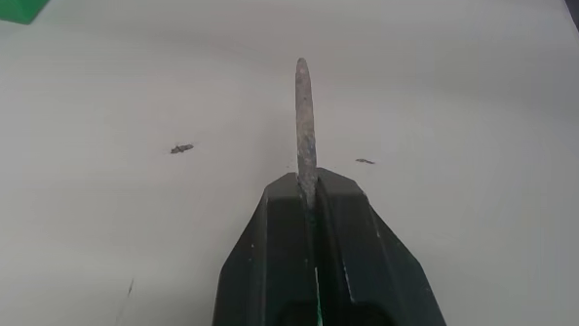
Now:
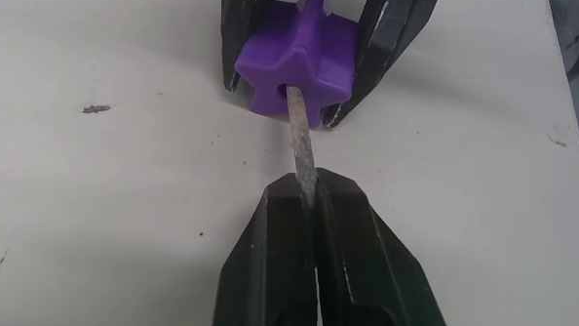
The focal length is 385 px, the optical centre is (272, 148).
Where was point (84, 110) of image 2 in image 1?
[171, 151]
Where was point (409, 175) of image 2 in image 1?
[492, 178]
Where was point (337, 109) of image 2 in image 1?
moved
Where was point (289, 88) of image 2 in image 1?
moved
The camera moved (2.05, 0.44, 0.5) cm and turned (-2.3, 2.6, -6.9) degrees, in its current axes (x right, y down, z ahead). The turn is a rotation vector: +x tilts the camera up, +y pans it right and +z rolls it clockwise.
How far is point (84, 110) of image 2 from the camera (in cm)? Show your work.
In image 1: (171, 151)
Lens distortion: small
Without the rotation = (171, 151) rotated by (2.3, -2.6, 6.9) degrees = (153, 122)
Shift in x = 153 - 84 = 69 px
Pixels from centre = 153 - 272 = -119 px
Depth = (focal length × move right - pixels from centre × move ahead) / shift = (385 × 2.05 - (-119) × 0.5) / 69 = (789.25 - (-59.5)) / 69 = 848.75 / 69 = 12.3 cm
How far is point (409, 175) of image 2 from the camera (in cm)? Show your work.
In image 1: (492, 178)
Lens distortion: small
Without the rotation = (492, 178) rotated by (2.3, -2.6, 6.9) degrees = (465, 186)
Shift in x = 465 - 409 = 56 px
Pixels from centre = 465 - 272 = 193 px
Depth = (focal length × move right - pixels from centre × move ahead) / shift = (385 × 2.05 - 193 × 0.5) / 56 = (789.25 - 96.5) / 56 = 692.75 / 56 = 12.4 cm
